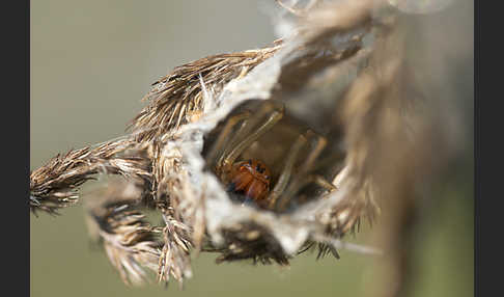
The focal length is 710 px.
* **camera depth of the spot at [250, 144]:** 9.0 cm.
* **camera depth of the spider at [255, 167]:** 8.9 cm.
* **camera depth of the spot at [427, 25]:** 6.9 cm.
